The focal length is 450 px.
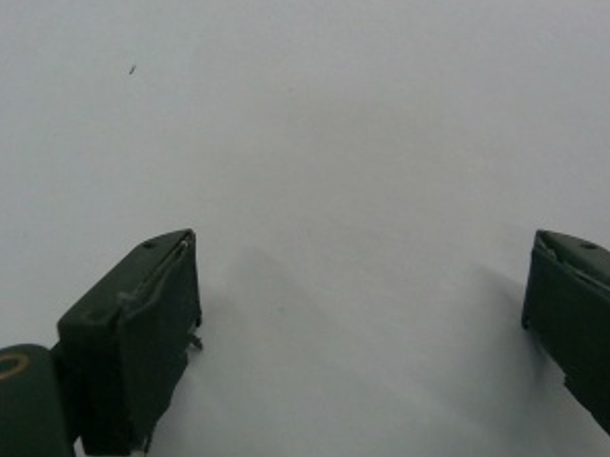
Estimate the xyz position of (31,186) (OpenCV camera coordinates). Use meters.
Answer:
(-0.075, -0.012, 0.126)

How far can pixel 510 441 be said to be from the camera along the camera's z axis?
0.09 meters

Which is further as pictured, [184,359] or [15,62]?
[15,62]

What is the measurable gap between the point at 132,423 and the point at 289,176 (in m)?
0.08

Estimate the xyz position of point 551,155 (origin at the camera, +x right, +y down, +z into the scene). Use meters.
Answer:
(0.071, -0.021, 0.126)

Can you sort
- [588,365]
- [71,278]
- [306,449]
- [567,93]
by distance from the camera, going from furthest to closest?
[567,93], [71,278], [306,449], [588,365]

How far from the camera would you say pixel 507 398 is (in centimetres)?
9.4

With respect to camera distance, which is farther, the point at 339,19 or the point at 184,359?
the point at 339,19

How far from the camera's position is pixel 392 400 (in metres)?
0.10

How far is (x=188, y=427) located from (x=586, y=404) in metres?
0.07

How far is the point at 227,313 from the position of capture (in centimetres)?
10.6

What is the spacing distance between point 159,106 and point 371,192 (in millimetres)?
71

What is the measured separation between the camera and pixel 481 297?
0.10 m

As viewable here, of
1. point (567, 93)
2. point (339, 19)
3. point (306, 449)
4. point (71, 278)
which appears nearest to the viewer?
point (306, 449)

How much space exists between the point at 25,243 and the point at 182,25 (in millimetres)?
91

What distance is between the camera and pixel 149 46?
154 mm

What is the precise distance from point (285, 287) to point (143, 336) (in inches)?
1.86

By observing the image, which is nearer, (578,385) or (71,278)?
(578,385)

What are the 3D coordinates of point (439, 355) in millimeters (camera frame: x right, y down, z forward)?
(30, 29, 99)

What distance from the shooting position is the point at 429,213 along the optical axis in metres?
0.12

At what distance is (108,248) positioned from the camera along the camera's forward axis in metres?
0.12

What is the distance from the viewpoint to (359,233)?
0.12 metres

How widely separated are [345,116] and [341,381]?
0.254 ft
